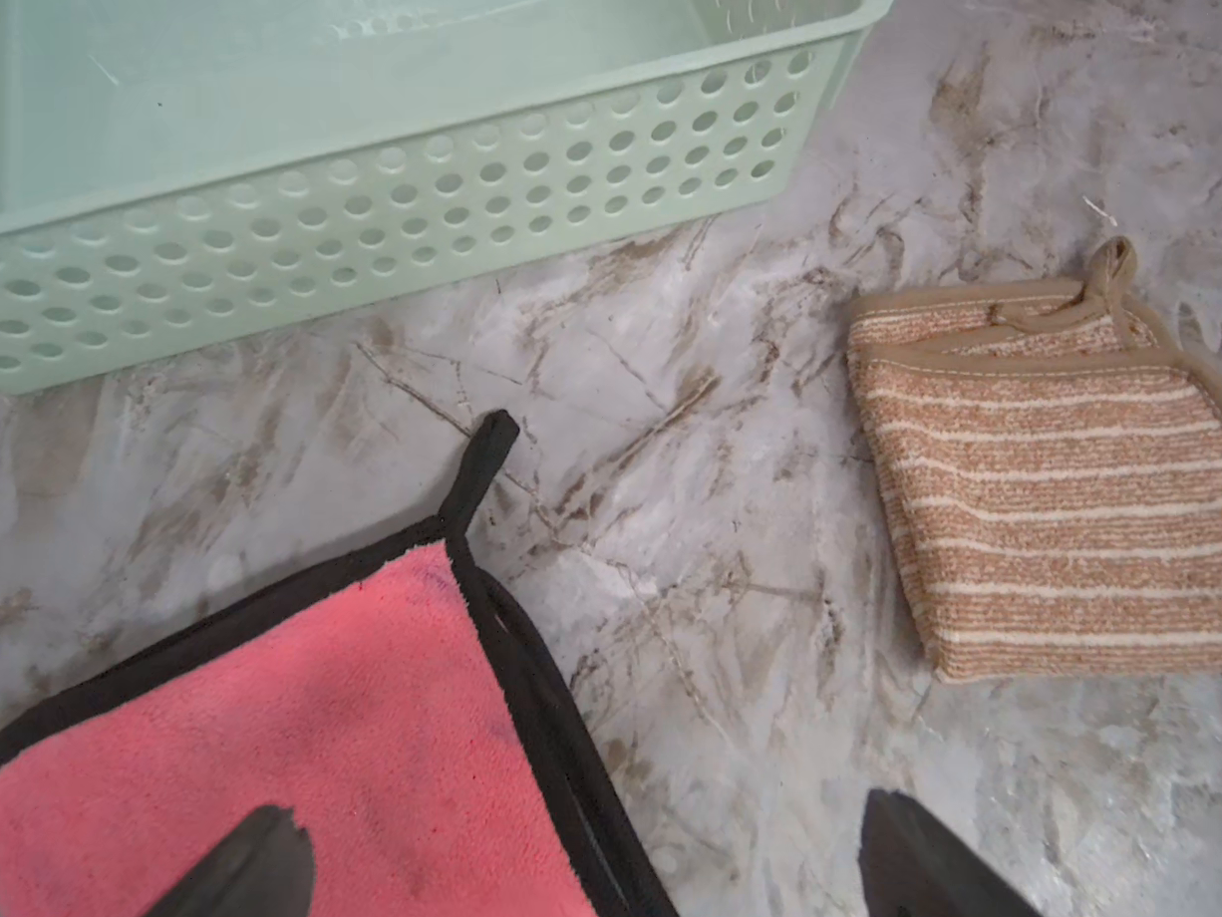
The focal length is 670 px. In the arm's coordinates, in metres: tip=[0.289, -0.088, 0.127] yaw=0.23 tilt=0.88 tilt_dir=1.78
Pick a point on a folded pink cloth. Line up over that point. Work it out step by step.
Folded pink cloth: at (301, 765)
Spot straight below the gripper: (583, 787)
Error right in the picture ≈ -0.078 m
Error up in the picture ≈ 0.006 m
Picture right, in the arm's axes = (cos(yaw), sin(yaw)) = (cos(0.23), sin(0.23)) = (0.974, 0.228)
Picture up, in the arm's axes = (-sin(yaw), cos(yaw)) = (-0.228, 0.974)
Move = error right × picture right + error up × picture up = -0.078 × (0.974, 0.228) + 0.006 × (-0.228, 0.974) = (-0.077, -0.012) m
New position = tip + move = (0.289, -0.088) + (-0.077, -0.012) = (0.212, -0.100) m
Distance to move = √((-0.077)² + (-0.012)²) = 0.078 m
Lined up already (within 0.02 m)? 0.078 ≥ 0.02, so no
